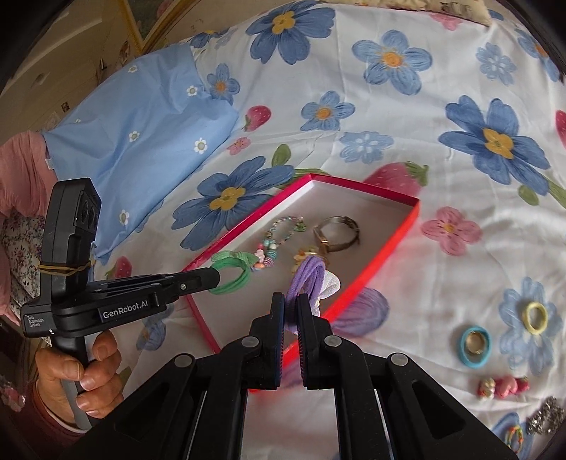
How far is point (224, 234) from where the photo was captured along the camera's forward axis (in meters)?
0.33

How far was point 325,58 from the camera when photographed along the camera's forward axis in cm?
38.3

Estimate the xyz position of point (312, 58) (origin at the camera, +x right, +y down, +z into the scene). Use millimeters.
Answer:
(63, -460, 397)

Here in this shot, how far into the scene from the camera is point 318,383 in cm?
6.7

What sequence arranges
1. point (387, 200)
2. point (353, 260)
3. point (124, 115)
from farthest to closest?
point (124, 115), point (387, 200), point (353, 260)

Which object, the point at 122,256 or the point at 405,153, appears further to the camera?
the point at 122,256

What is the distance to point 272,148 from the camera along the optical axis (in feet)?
1.68

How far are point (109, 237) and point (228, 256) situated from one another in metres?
0.54

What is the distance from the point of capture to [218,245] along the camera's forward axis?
1.078 ft

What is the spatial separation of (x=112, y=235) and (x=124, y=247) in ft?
0.27

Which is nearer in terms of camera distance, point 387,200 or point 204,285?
point 204,285

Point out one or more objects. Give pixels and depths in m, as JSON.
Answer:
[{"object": "floral bedsheet", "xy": [442, 170], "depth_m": 0.279}, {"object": "blue pillow", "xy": [148, 134], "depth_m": 0.587}]

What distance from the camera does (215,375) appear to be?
0.198 feet

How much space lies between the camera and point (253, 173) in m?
0.47

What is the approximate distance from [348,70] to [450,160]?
12.25 inches

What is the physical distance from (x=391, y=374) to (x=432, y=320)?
0.14 m

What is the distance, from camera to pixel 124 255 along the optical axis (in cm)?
43.8

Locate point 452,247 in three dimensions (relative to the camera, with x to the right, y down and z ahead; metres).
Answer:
(0.193, 0.006, 0.200)
